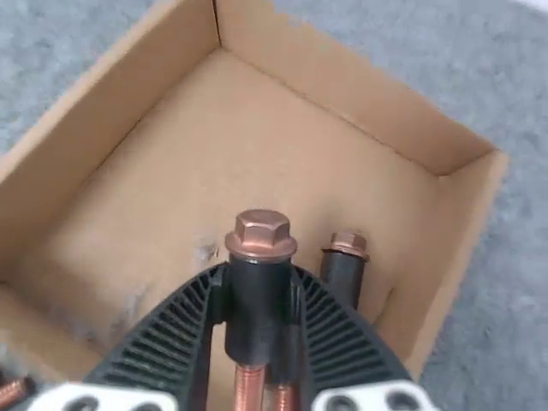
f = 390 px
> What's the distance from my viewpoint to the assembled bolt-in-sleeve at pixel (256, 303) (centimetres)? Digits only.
10.9
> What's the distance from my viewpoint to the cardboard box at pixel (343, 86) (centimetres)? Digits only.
18.4
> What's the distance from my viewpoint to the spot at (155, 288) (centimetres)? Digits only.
16.6
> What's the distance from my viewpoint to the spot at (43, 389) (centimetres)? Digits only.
14.8
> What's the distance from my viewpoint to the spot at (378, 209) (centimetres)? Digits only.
18.9
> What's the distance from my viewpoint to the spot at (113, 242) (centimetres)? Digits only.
16.9
